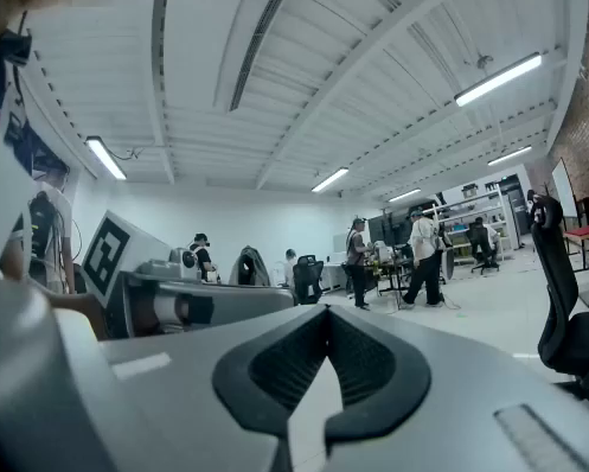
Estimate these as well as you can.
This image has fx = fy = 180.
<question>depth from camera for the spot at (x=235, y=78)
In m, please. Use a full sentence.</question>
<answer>The camera's distance to the spot at (x=235, y=78) comes out to 1.21 meters.</answer>
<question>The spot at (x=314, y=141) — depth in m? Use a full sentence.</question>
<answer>The spot at (x=314, y=141) appears at a camera distance of 2.74 meters.</answer>
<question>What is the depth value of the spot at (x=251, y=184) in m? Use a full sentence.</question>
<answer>Relative to the camera, the spot at (x=251, y=184) sits at a depth of 4.18 meters.</answer>
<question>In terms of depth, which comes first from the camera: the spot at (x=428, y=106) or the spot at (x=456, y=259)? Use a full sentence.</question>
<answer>Of the spot at (x=428, y=106) and the spot at (x=456, y=259), nearest the camera position is the spot at (x=428, y=106).</answer>
